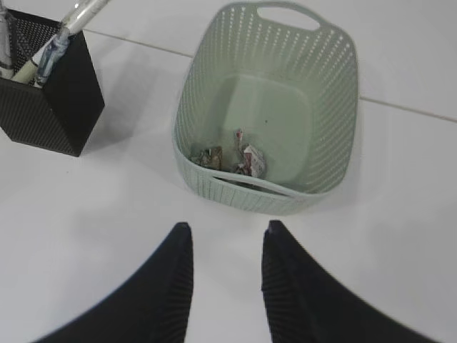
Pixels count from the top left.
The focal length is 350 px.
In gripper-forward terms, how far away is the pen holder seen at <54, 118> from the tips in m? 0.191 metres
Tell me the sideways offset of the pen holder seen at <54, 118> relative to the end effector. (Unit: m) left: 0.143 metres
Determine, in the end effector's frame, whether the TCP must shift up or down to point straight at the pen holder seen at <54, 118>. down
